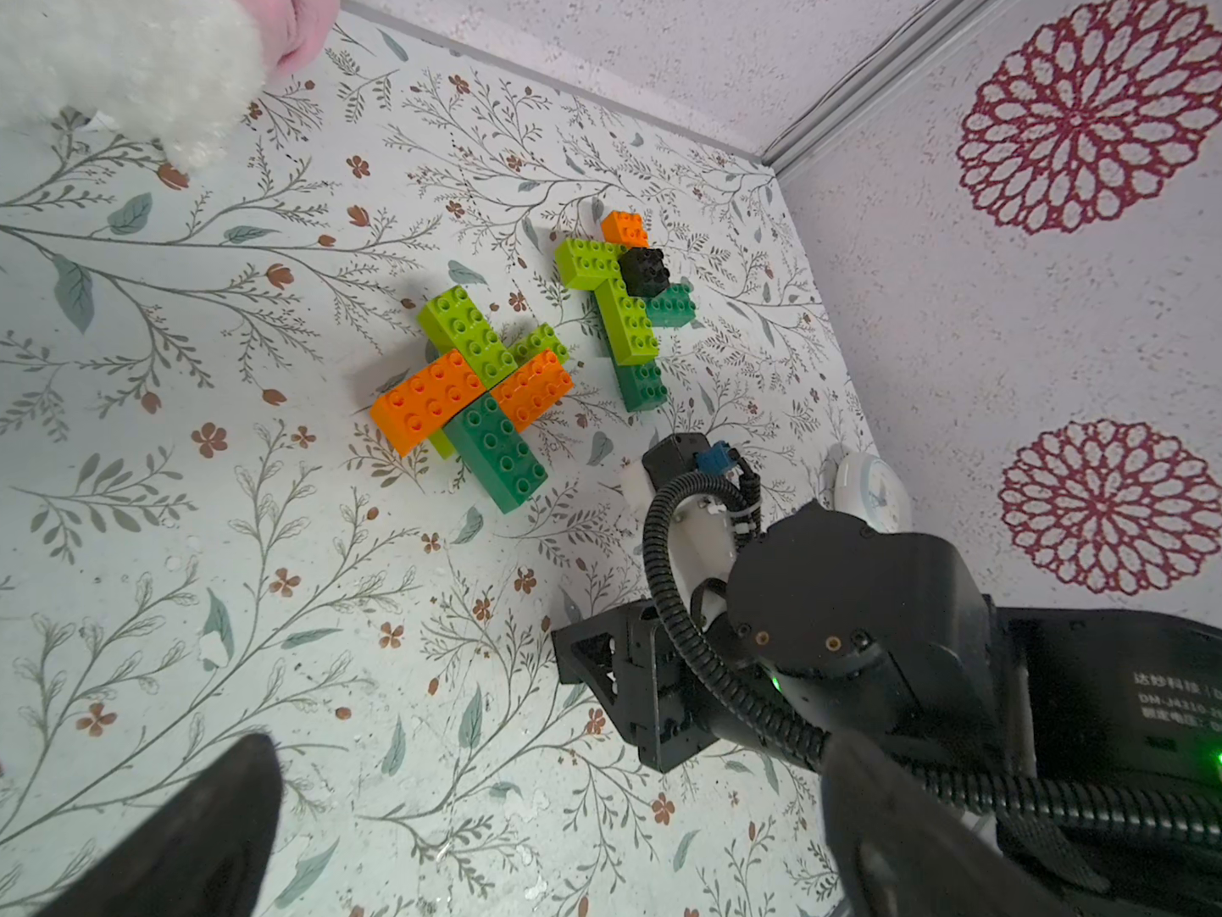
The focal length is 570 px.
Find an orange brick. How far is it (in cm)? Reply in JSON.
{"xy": [421, 403], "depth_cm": 33.5}
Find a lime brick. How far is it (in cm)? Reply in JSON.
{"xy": [455, 325], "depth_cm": 35.8}
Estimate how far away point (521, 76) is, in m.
0.54
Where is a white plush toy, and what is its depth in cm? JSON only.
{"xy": [144, 32], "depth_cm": 24.9}
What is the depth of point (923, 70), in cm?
69.4
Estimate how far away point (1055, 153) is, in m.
0.61
